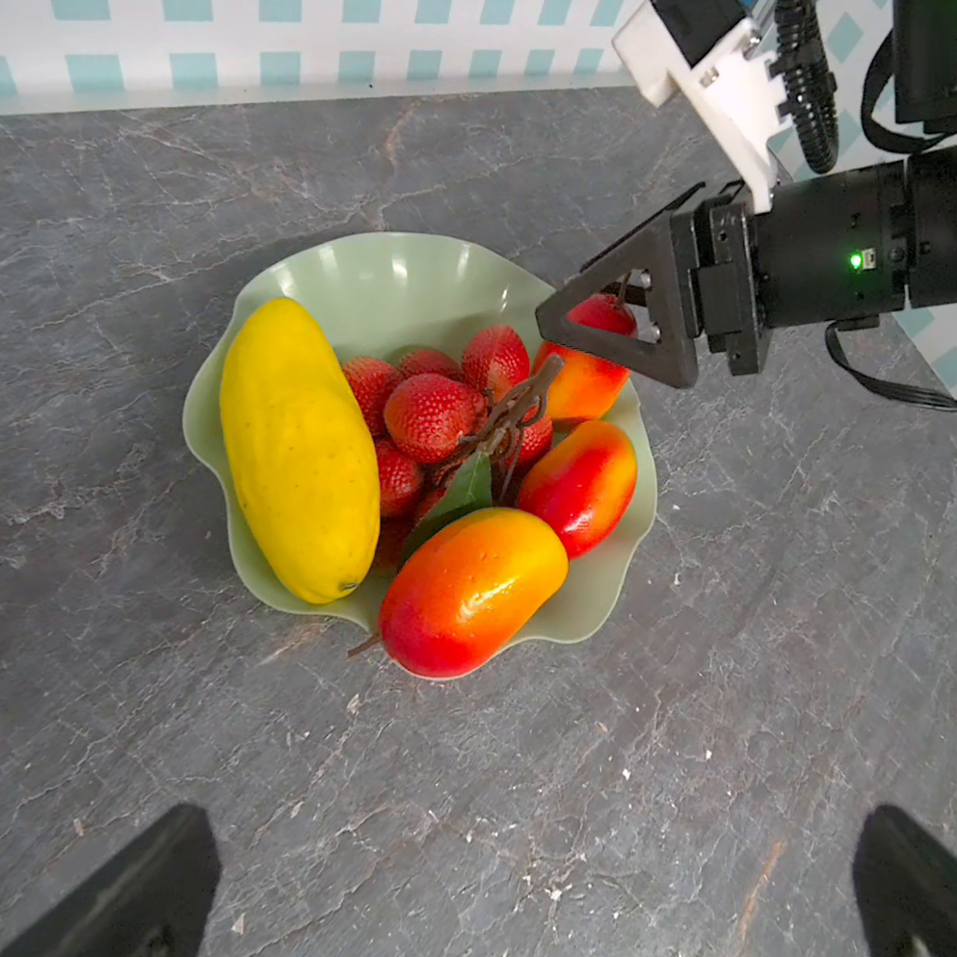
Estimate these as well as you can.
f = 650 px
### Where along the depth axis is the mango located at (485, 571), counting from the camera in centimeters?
Approximately 25.0 cm.

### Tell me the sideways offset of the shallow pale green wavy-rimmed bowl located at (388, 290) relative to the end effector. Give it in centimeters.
Left 7.6 cm.

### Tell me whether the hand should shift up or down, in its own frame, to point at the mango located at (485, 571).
Down.

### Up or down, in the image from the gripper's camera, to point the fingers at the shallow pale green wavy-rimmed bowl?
Up.

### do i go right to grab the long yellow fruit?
No.

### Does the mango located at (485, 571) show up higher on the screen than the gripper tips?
Yes.

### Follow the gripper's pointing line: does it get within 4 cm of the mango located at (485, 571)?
No.

